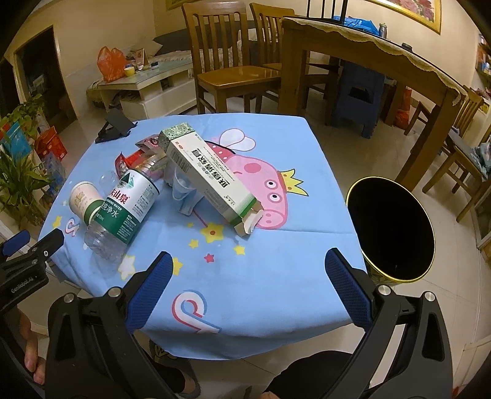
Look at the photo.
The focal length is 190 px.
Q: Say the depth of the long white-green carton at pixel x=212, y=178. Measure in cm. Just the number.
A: 21.5
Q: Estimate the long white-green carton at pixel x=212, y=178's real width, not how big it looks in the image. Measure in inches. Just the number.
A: 1.9
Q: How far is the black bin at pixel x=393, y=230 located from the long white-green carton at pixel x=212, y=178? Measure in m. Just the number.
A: 0.467
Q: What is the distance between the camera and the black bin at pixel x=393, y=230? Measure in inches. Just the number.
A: 14.9
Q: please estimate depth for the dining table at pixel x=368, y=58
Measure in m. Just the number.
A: 0.456
